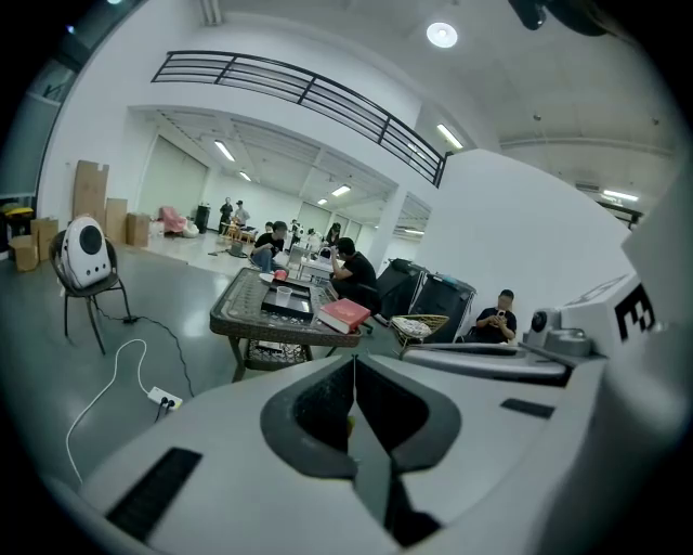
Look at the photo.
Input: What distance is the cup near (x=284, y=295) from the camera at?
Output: 0.67 m.
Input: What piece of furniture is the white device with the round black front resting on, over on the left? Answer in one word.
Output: Chair
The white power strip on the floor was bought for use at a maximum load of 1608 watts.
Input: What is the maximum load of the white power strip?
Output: The maximum load of the white power strip is 1608 watts.
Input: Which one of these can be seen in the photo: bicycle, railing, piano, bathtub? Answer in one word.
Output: Railing
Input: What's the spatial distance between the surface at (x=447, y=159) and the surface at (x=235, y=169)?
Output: 6.02 m.
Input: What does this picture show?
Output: A fisheye view past a gripper into a large white-walled room where several people sit or stand around, with a woven table, a chair and cardboard boxes in view.
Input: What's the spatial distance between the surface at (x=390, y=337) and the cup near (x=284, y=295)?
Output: 1.92 m.
